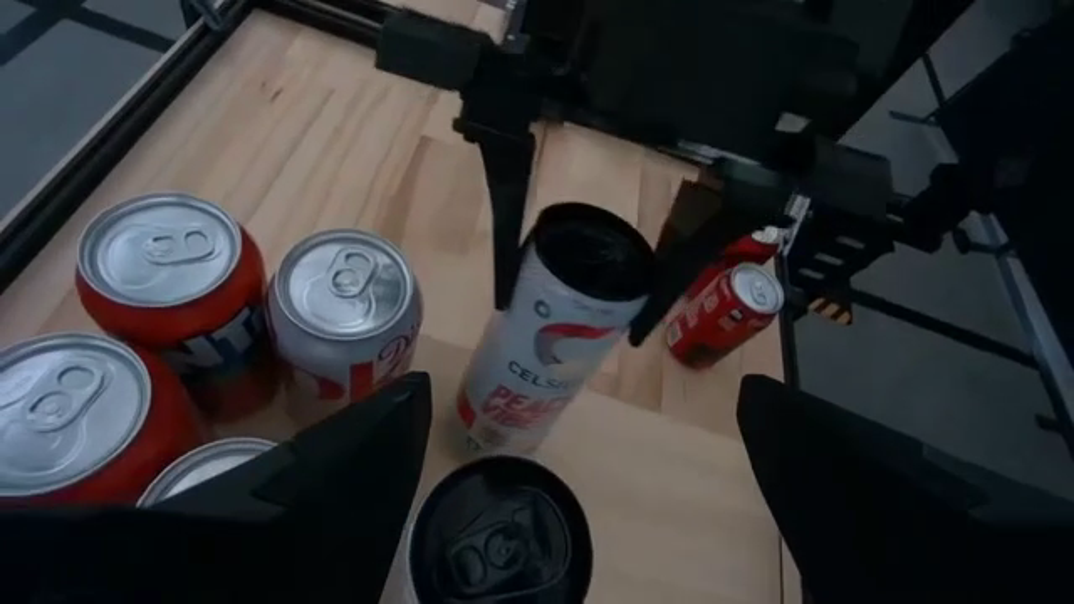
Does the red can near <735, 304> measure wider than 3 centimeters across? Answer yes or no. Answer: Yes.
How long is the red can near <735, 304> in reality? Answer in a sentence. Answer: The object referred to as the red can near <735, 304> is roughly 13 centimeters long.
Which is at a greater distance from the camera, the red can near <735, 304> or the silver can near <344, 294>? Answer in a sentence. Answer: Of the red can near <735, 304> and the silver can near <344, 294>, the camera is farther from the red can.
